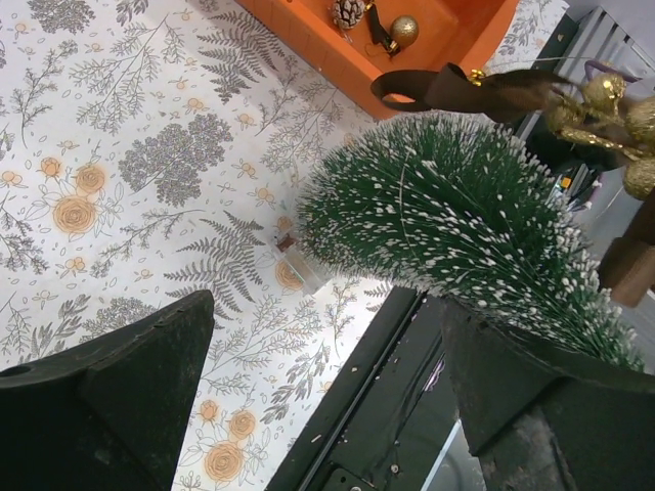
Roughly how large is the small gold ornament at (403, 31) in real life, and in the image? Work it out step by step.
True size ≈ 3.5 cm
Opposite edges: (394, 40), (415, 21)
Size in pixels = √((415 - 394)² + (40 - 21)²) = 28 px
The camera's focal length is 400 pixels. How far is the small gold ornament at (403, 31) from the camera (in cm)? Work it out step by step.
Depth = focal length × true size / size in pixels = 400 × 3.5 / 28 = 50.0 cm
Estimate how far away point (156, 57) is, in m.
0.46
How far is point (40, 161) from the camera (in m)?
0.41
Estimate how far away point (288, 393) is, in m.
0.45
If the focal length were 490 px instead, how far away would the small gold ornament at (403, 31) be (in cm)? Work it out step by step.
Depth = focal length × true size / size in pixels = 490 × 3.5 / 28 = 61.2 cm
